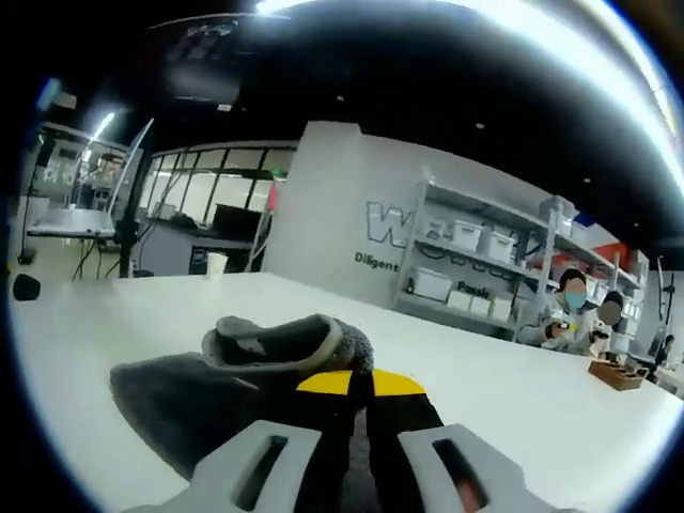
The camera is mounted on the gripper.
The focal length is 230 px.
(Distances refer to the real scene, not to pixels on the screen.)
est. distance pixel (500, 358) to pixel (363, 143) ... 276.2 cm
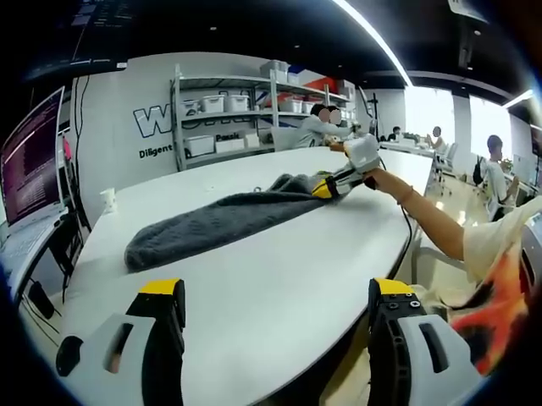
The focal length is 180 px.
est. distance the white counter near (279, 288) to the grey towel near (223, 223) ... 19.7 cm
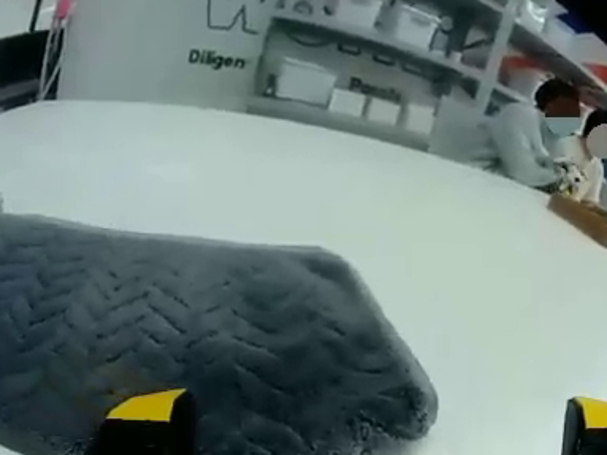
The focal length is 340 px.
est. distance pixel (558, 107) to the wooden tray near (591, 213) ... 79.0 cm
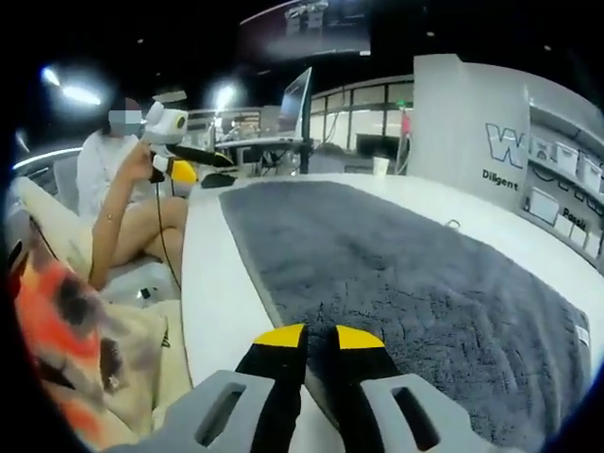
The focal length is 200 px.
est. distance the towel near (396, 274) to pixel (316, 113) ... 549.7 cm
